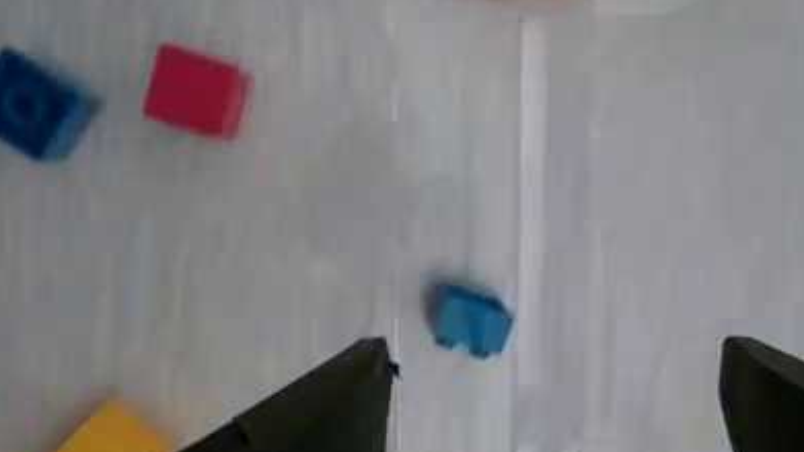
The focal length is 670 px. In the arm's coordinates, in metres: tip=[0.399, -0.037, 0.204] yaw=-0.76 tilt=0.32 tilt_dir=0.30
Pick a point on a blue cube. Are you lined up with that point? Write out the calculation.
Blue cube: pixel (469, 319)
Going straight down, the gripper lands at: (434, 262)
Offset right in the picture ≈ 0.011 m
Offset up in the picture ≈ -0.021 m
Picture right, in the arm's axes = (cos(yaw), sin(yaw)) = (cos(-0.76), sin(-0.76)) = (0.725, -0.689)
Picture up, in the arm's axes = (-sin(yaw), cos(yaw)) = (0.689, 0.725)
Move = offset right * picture right + offset up * picture up = 0.011 * (0.725, -0.689) + (-0.021) * (0.689, 0.725) = (-0.006, -0.023) m
Goal = tip + move = (0.399, -0.037) + (-0.006, -0.023) = (0.393, -0.060) m
Length of the move = sqrt((-0.006)^2 + (-0.023)^2) = 0.024 m
Lined up (within 0.02 m)? 0.024 >= 0.02, so no
